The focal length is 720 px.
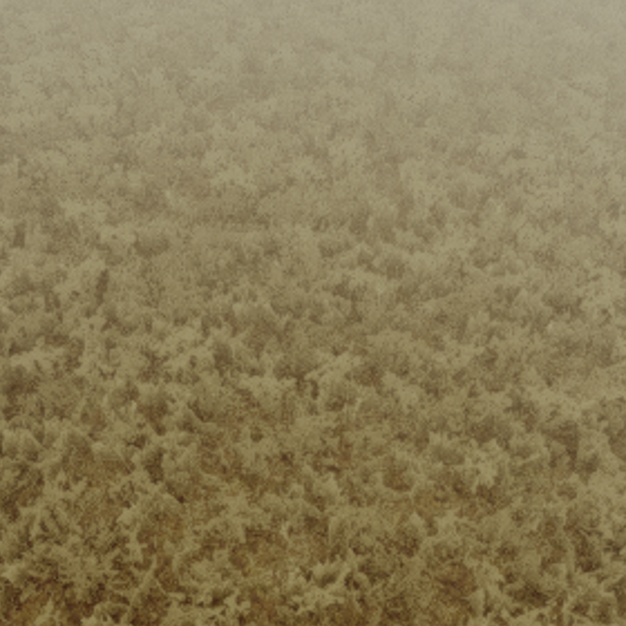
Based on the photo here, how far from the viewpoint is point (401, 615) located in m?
6.32

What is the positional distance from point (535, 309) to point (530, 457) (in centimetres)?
196

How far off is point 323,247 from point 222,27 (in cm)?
535

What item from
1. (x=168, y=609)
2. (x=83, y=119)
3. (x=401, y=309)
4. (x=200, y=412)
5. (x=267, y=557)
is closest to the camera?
(x=168, y=609)

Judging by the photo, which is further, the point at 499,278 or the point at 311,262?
the point at 499,278

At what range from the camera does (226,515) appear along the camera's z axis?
6.16 metres

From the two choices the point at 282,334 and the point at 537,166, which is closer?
the point at 282,334

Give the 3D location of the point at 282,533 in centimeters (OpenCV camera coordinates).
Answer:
(-27, 184, 635)

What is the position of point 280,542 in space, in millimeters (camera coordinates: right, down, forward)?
(-299, 2000, 6643)

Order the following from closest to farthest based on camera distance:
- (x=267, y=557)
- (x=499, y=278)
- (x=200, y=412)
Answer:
(x=267, y=557)
(x=200, y=412)
(x=499, y=278)

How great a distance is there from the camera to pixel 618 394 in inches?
281

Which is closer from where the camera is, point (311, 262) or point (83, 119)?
point (311, 262)

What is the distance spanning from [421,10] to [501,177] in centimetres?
455

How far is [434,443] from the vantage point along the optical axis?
7.07 metres

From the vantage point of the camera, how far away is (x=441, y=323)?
833cm

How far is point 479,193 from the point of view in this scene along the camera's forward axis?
959cm

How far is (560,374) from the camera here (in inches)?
314

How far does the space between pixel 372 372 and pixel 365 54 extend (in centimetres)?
657

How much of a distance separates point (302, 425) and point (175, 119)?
538 centimetres

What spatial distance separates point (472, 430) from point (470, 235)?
2487mm

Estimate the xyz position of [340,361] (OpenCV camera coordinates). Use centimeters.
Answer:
(27, 44, 718)

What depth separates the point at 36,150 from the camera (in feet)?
29.9

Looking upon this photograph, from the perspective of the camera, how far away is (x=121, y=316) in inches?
308
